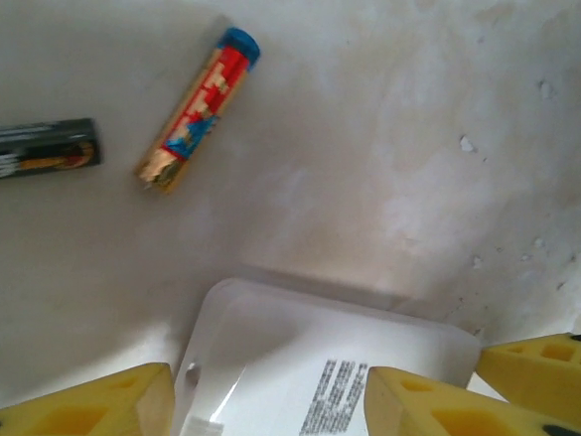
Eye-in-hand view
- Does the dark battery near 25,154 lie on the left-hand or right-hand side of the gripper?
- left
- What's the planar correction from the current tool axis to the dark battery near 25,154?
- left: 4.8 cm, up: 5.4 cm
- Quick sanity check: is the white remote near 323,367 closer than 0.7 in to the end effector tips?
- no
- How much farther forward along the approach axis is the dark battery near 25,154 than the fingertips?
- about 0.6 cm
